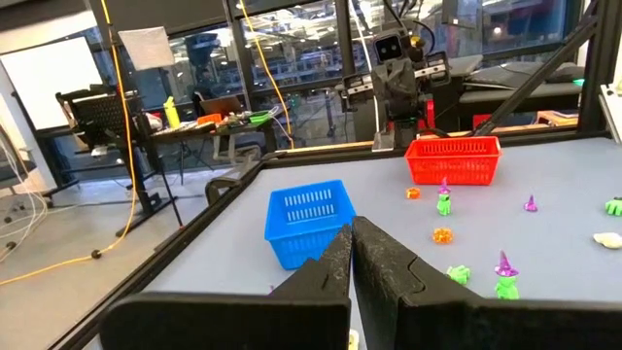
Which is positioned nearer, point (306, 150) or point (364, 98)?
point (364, 98)

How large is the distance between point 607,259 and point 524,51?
3.22 metres

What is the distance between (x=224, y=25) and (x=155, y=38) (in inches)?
32.80

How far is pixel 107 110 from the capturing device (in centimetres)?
195.8

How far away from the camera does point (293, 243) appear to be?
14.53 inches

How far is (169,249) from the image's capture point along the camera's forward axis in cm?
46.5

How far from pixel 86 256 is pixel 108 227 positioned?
48.8cm

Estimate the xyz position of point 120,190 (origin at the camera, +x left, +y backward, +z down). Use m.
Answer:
(2.203, -3.570, 0.135)

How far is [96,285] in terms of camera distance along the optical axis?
1938mm

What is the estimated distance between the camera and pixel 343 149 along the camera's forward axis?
79.9 centimetres

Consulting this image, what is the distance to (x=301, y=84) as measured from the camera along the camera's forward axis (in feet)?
10.45

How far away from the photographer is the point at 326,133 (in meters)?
3.32

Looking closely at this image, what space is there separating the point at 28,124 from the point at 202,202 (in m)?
2.39

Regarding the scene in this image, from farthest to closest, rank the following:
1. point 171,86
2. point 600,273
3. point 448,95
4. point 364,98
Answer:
1. point 171,86
2. point 448,95
3. point 364,98
4. point 600,273

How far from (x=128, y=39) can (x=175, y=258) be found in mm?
2560

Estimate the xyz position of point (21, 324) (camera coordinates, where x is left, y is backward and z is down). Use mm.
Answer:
(1586, -1697, 793)

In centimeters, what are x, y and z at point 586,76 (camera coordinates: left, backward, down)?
(-51.4, -58.7, -19.2)

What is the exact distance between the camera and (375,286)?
74 millimetres

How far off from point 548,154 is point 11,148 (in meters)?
4.37

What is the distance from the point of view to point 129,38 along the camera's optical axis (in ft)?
7.84

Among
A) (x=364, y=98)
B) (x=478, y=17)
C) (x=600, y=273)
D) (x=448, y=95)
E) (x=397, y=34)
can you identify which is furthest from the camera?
(x=478, y=17)

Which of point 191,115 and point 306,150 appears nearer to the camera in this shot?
point 306,150

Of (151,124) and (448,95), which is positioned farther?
(151,124)
